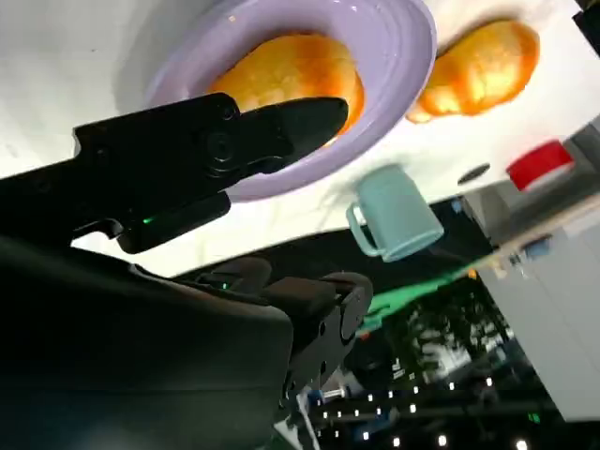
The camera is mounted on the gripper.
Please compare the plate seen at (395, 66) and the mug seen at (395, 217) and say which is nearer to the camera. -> the plate
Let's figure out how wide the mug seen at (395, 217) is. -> roughly 9.4 cm
